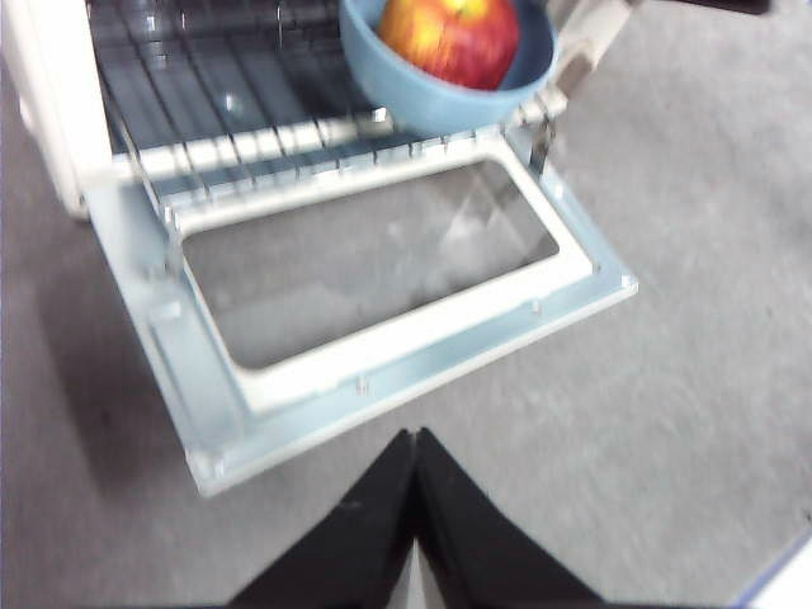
Measured sideways from the fingers, the position of the apple @ column 461, row 41 is 1 in to the right.
In the wrist camera image, pointing straight at the blue bowl @ column 433, row 107 requires the gripper to move up.
Ignoring sideways offset, the blue bowl @ column 433, row 107 is ahead of the fingertips along the approach axis by 9 in.
